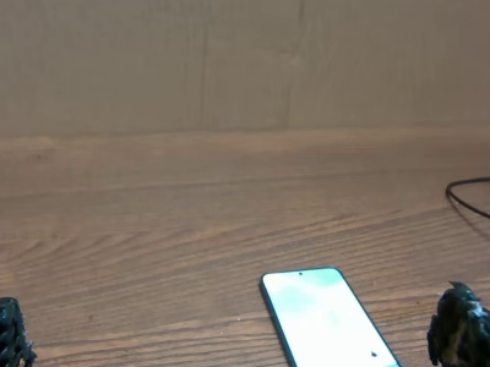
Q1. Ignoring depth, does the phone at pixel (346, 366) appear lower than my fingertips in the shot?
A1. yes

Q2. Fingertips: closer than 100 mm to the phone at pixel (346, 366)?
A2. no

